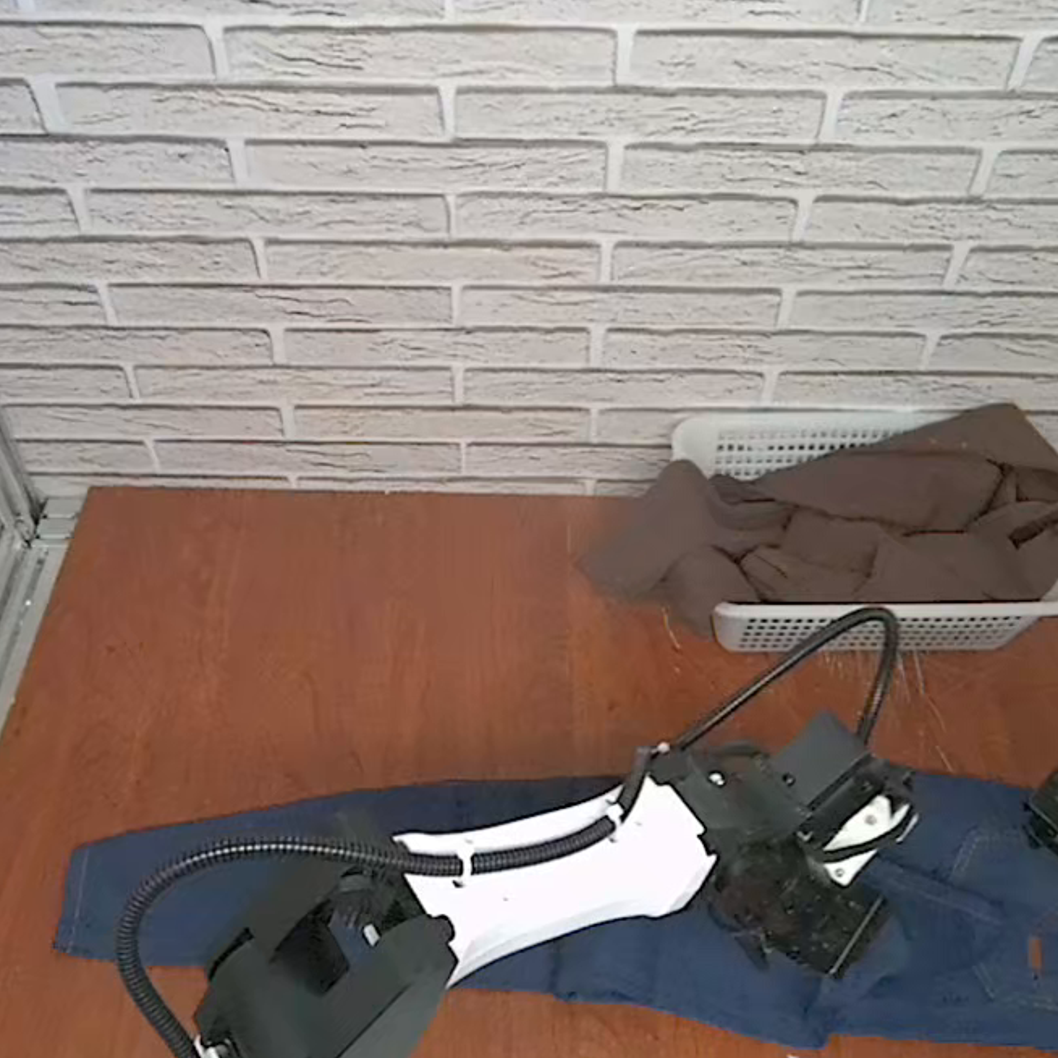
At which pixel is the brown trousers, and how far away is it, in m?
(973, 503), 1.150 m
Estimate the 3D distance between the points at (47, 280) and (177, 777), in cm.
46.9
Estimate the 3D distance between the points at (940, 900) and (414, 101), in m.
0.78
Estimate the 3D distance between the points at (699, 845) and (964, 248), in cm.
70.3
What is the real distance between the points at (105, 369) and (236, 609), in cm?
26.7
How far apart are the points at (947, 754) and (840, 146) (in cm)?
53.6
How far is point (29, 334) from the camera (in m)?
1.12
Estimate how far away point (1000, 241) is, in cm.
104.9
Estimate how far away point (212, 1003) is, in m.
0.55
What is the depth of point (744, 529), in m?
1.17
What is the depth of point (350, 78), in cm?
93.1
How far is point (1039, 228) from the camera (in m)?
1.05
